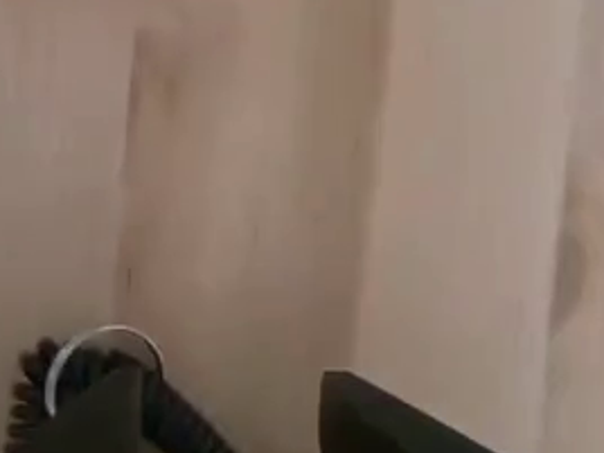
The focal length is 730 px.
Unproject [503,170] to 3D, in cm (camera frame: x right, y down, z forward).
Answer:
(4.1, -1.1, 16.1)

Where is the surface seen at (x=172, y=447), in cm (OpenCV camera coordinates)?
(-2.5, 4.2, 13.5)

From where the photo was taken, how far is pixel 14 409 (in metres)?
0.13

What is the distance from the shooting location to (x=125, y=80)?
141 millimetres

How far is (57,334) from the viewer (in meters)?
0.14

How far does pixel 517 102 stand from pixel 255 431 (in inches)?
3.41

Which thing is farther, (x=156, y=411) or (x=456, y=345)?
(x=456, y=345)

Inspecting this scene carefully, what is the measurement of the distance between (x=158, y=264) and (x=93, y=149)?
1.01 inches

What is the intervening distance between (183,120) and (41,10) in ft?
0.11

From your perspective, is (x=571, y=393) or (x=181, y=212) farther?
(x=571, y=393)

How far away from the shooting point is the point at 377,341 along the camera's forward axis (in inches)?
6.02

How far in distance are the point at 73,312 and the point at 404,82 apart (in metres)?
0.08

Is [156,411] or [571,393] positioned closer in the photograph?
[156,411]

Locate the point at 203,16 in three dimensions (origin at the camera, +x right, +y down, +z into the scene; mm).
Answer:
(-20, -41, 145)

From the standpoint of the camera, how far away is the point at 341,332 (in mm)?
151

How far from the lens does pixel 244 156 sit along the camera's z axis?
0.481ft

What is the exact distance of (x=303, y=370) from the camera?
14.9 centimetres

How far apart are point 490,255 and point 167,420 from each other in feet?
0.24

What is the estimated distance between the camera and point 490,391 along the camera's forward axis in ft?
0.52

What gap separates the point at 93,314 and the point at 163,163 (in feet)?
0.11

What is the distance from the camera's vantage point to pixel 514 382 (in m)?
0.16
